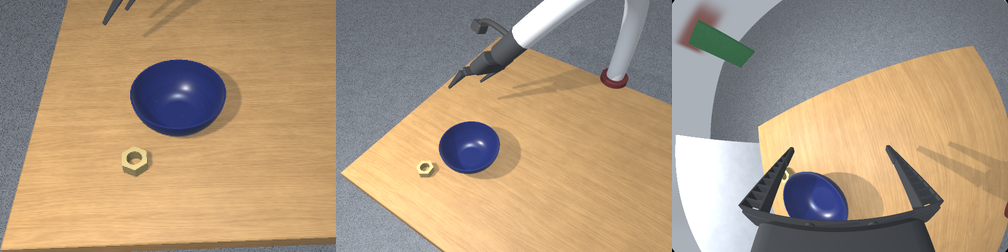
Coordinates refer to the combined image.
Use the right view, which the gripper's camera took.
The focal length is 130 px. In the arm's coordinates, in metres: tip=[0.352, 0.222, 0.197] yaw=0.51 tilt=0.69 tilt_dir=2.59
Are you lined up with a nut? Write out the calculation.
Nut: at (788, 174)
Where the gripper would land, going straight down: (862, 147)
Gap right in the picture: about -0.186 m
Gap up in the picture: about -0.072 m
Picture right, in the arm's axes = (cos(yaw), sin(yaw)) = (cos(0.51), sin(0.51)) = (0.873, 0.488)
Picture up, in the arm's axes = (-sin(yaw), cos(yaw)) = (-0.488, 0.873)
Move = gap right * picture right + gap up * picture up = -0.186 * (0.873, 0.488) + (-0.072) * (-0.488, 0.873) = (-0.127, -0.154) m
New position = tip + move = (0.352, 0.222) + (-0.127, -0.154) = (0.225, 0.068) m
Length of the move = sqrt((-0.127)^2 + (-0.154)^2) = 0.200 m
Lined up (within 0.02 m)? 0.200 >= 0.02, so no
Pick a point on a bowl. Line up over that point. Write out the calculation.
Bowl: at (814, 198)
Where the gripper would land, going straight down: (862, 147)
Gap right in the picture: about -0.119 m
Gap up in the picture: about -0.127 m
Picture right, in the arm's axes = (cos(yaw), sin(yaw)) = (cos(0.51), sin(0.51)) = (0.873, 0.488)
Picture up, in the arm's axes = (-sin(yaw), cos(yaw)) = (-0.488, 0.873)
Move = gap right * picture right + gap up * picture up = -0.119 * (0.873, 0.488) + (-0.127) * (-0.488, 0.873) = (-0.042, -0.169) m
New position = tip + move = (0.352, 0.222) + (-0.042, -0.169) = (0.310, 0.053) m
Length of the move = sqrt((-0.042)^2 + (-0.169)^2) = 0.174 m
Lined up to begin with (within 0.02 m)? 0.174 >= 0.02, so no
